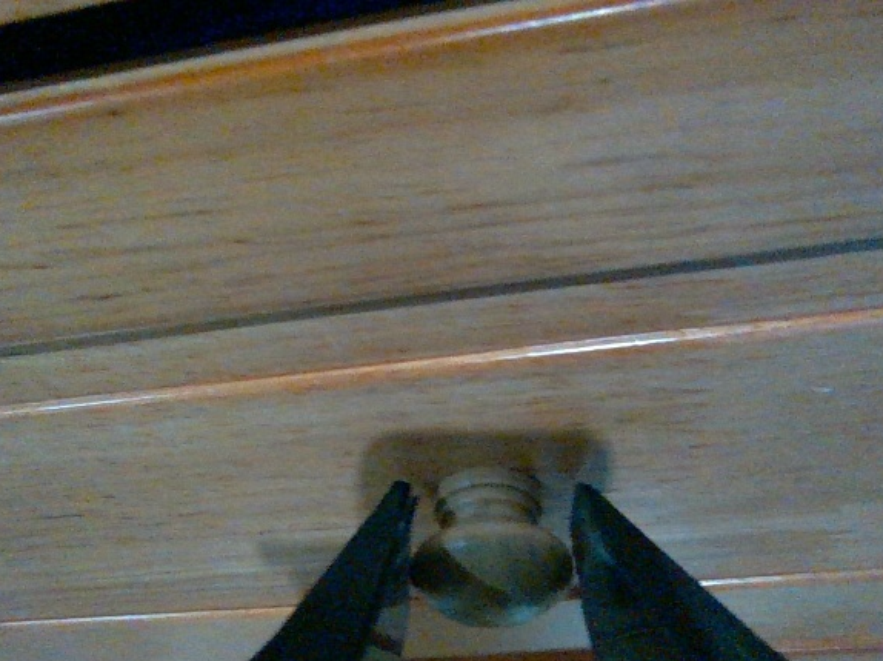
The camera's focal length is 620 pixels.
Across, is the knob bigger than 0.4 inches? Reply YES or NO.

YES.

